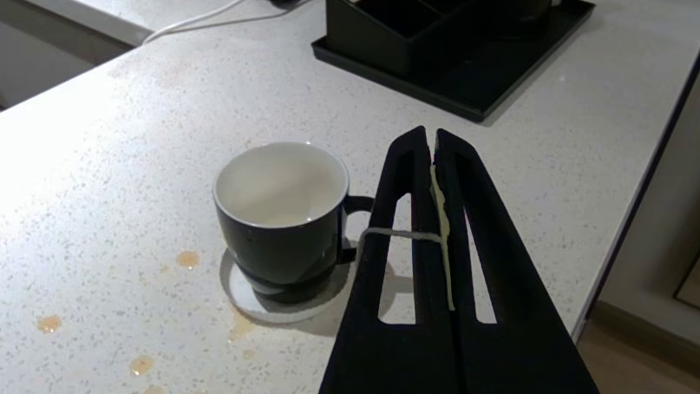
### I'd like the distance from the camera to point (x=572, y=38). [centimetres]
74 centimetres

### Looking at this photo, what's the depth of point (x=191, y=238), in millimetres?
482 millimetres

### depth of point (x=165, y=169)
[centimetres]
54 centimetres

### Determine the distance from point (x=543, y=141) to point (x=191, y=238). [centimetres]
36 centimetres

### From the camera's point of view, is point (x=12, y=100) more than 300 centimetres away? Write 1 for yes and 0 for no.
0

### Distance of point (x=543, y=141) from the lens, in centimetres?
58 centimetres

